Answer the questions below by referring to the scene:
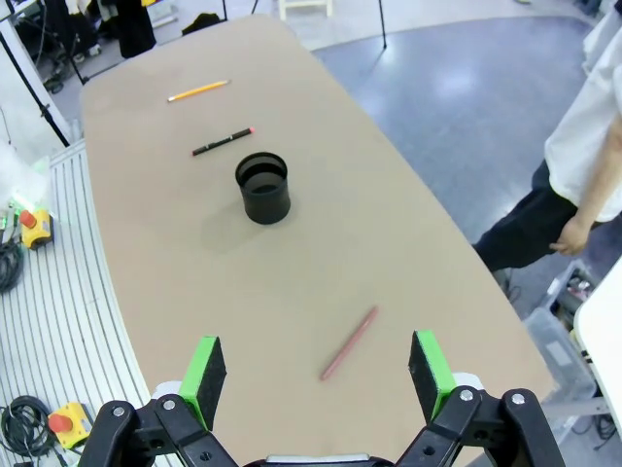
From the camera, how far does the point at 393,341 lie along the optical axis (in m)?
0.53

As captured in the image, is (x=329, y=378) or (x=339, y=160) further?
(x=339, y=160)

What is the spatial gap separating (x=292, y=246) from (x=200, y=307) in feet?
0.60

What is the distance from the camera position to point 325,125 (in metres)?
0.71

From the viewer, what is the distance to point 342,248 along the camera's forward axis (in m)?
0.59

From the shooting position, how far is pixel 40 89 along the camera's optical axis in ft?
4.85

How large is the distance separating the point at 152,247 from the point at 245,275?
184 mm

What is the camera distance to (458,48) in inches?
93.39

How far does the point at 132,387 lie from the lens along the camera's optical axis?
606mm

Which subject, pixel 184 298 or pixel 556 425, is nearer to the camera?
pixel 184 298

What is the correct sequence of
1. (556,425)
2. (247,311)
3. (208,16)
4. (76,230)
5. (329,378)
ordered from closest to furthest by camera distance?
(329,378) → (247,311) → (76,230) → (556,425) → (208,16)

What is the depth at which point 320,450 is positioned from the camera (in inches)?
17.94

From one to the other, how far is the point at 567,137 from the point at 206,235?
2.781 feet

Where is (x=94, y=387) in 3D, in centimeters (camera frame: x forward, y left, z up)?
(60.1, 45.5, -30.2)

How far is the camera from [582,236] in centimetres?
69.1

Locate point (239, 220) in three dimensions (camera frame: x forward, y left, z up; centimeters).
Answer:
(61.3, 12.6, 4.2)

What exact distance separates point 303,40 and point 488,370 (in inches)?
99.98

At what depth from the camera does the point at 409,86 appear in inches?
83.89

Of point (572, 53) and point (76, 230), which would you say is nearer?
point (76, 230)

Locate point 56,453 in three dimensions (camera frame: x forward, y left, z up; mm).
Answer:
(493, 523, -431)

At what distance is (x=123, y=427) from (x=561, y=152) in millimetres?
962

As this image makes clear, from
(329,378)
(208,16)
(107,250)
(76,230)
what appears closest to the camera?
(329,378)

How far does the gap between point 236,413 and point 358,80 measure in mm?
2170
